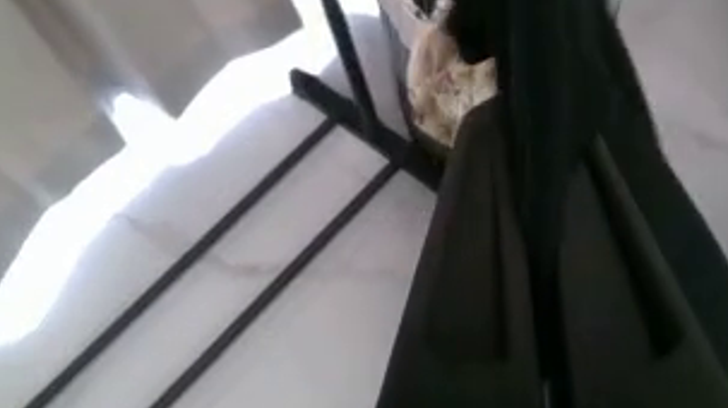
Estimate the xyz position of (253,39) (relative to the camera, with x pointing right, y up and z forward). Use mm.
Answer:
(-186, 285, 1364)

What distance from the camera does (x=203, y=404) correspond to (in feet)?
3.677

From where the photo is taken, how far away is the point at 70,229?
1.288m

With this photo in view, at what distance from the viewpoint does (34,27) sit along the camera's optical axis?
3.700ft

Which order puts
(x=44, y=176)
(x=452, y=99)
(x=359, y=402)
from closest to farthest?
1. (x=452, y=99)
2. (x=359, y=402)
3. (x=44, y=176)

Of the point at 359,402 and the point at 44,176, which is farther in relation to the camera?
the point at 44,176

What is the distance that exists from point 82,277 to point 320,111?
446mm

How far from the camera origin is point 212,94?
53.80 inches

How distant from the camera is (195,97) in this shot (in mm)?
1362

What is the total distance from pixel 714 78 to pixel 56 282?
3.554ft

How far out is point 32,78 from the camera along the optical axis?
3.791 feet

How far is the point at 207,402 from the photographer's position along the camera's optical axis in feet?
3.678

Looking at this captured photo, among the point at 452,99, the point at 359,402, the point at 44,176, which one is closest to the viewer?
the point at 452,99

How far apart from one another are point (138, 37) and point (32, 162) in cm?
24.1

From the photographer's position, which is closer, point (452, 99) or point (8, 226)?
point (452, 99)

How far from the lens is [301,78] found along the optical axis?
134.4 centimetres

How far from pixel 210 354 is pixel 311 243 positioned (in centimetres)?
21.0

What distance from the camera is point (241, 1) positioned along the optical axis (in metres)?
1.303

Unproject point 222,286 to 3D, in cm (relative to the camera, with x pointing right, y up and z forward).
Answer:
(-20.4, -12.1, 120.7)

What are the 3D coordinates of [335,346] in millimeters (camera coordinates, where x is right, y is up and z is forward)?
(-35, -197, 1122)

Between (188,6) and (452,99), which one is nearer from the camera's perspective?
(452,99)

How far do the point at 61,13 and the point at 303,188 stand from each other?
0.434 metres

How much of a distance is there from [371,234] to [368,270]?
0.194ft
